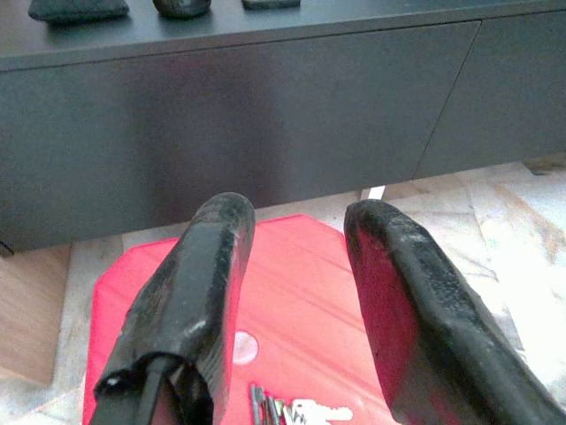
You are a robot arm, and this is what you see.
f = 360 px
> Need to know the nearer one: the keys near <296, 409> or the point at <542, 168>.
the keys near <296, 409>
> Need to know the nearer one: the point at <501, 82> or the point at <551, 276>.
the point at <501, 82>
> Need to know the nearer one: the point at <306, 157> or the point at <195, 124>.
the point at <195, 124>
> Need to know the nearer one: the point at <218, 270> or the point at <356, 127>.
the point at <218, 270>
